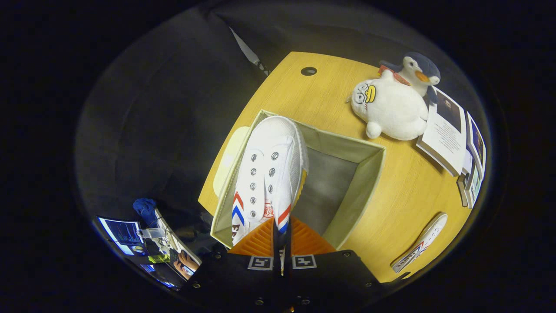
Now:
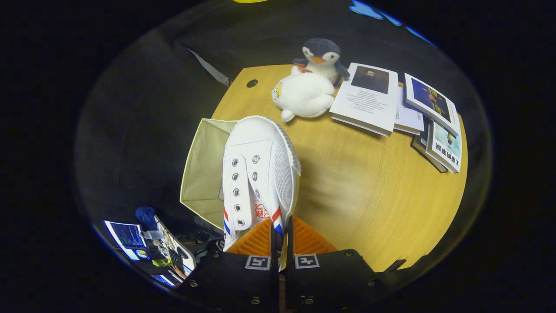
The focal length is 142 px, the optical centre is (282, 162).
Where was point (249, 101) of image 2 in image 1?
[308, 92]
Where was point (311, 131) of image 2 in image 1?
[390, 154]
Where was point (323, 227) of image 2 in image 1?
[373, 256]
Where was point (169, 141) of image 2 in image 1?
[182, 125]
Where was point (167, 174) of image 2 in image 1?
[174, 165]
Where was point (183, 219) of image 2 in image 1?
[187, 212]
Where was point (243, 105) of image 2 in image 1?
[299, 96]
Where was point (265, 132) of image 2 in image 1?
moved
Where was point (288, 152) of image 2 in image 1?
moved
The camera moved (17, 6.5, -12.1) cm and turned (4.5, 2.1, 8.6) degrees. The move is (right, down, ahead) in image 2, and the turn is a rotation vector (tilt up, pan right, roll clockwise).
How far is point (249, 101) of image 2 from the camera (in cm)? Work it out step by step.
In image 1: (308, 92)
Lens distortion: too large to triangulate
Depth ≈ 53.1 cm
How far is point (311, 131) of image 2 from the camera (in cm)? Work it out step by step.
In image 1: (390, 154)
Lens distortion: too large to triangulate
Depth ≈ 41.3 cm
